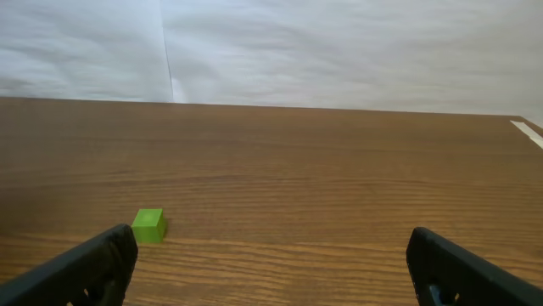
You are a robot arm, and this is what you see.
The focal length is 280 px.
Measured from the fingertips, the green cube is 246 mm away.
